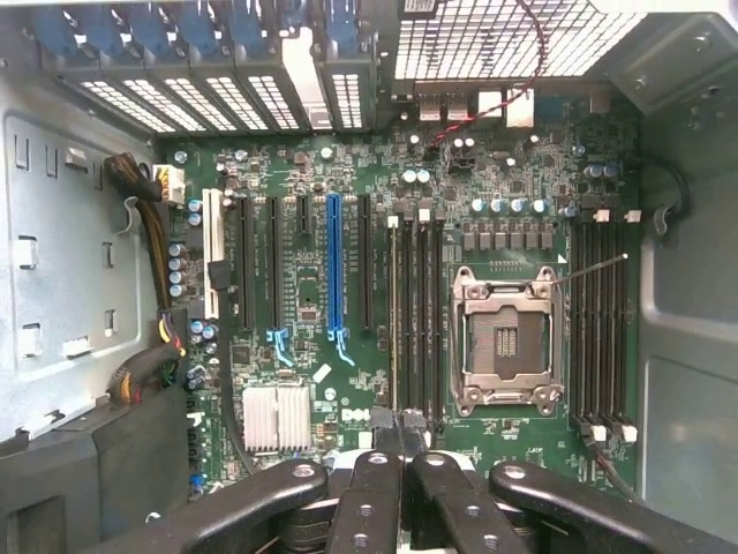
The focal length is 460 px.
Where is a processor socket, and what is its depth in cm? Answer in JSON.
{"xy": [505, 322], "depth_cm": 31.3}
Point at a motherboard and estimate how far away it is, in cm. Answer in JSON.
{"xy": [400, 262], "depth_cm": 31.4}
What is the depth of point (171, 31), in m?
0.196
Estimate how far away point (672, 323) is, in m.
0.285
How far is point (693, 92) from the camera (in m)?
0.227
